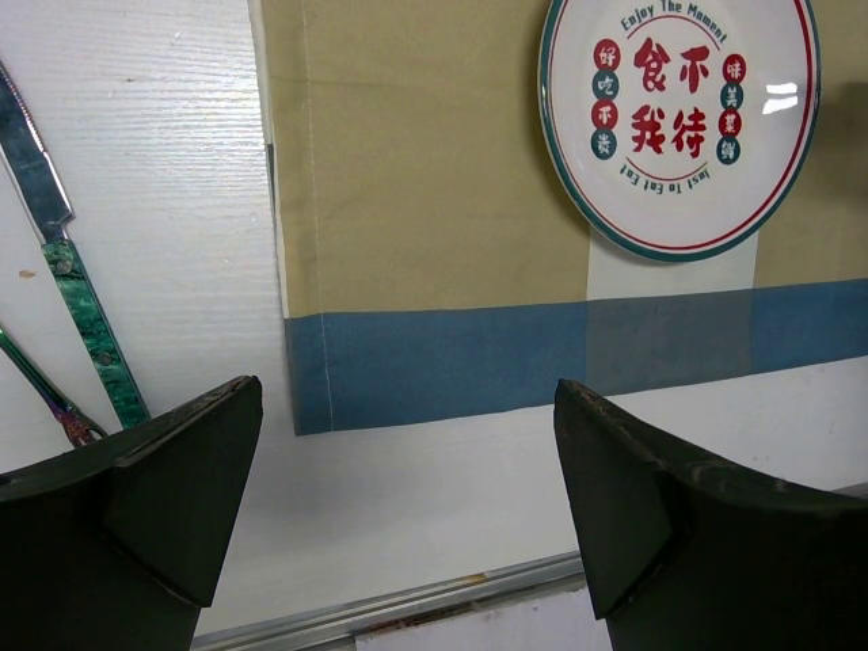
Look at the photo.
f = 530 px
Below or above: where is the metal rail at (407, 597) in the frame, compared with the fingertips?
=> below
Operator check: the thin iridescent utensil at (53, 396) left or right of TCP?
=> left
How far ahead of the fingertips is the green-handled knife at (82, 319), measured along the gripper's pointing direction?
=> 8 cm
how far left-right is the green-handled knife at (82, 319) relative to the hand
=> left by 16 cm
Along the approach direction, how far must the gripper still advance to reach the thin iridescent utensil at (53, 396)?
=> 5 cm
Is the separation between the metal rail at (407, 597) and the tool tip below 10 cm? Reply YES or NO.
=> NO
